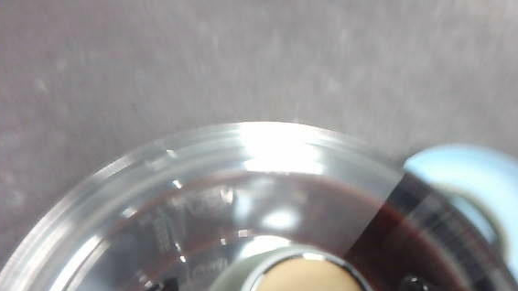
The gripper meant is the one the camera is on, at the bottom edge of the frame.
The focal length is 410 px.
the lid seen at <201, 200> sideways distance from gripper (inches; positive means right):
-2.0
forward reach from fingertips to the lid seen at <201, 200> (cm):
10.9
